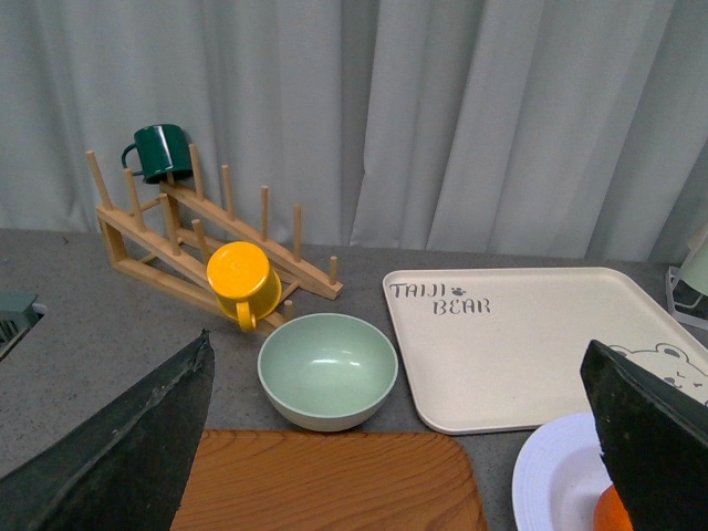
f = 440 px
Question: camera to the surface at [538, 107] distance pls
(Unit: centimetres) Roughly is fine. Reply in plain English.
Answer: Roughly 61cm.

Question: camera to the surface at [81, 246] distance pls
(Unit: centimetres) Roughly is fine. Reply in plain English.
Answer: Roughly 68cm.

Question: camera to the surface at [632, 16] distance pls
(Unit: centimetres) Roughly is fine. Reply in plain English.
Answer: Roughly 54cm.

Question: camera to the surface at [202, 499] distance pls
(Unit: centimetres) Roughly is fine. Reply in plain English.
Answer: Roughly 35cm.

